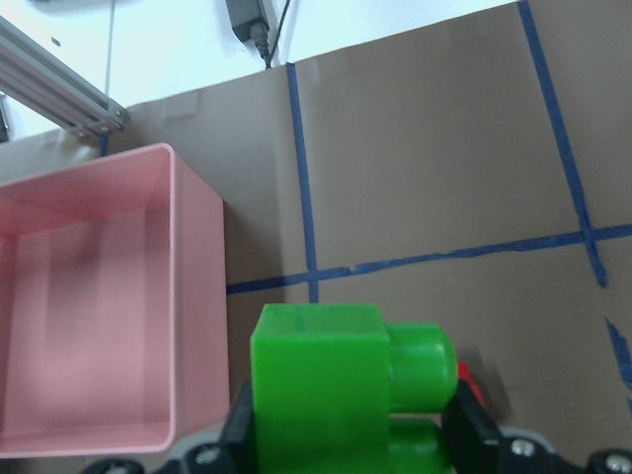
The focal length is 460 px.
estimated depth of pixel column 615, row 53: 39.8 cm
distance pixel column 507, row 100 to pixel column 615, row 53: 9.7 cm
distance camera to pixel column 507, row 100: 41.7 cm
